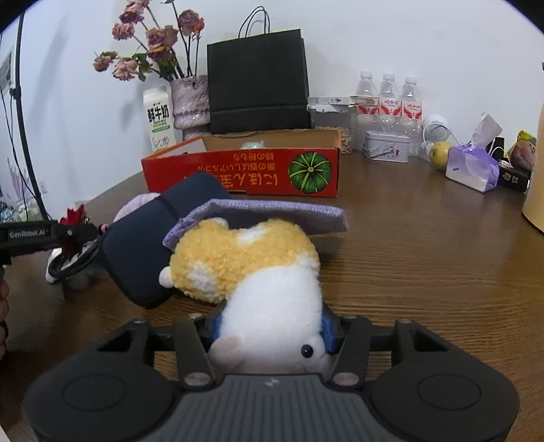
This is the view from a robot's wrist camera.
Is the plush toy located at (258, 272) farther from the camera than the dark pouch located at (143, 252), or is it the other way around?
the dark pouch
Which one is deeper in the image, the spot at (433, 131) or the purple cloth located at (272, 213)?
the spot at (433, 131)
Depth estimate for the spot at (111, 141), please. [cm]
82cm
What's the depth of the spot at (156, 277) in this frame in cm?
18cm
Checking: how far is the plush toy located at (258, 272) from the purple cloth located at (272, 213) in cm?
5cm
Is the gap between the camera and the spot at (229, 141) smaller than 36cm? Write 1 for yes and 0 for no.
0
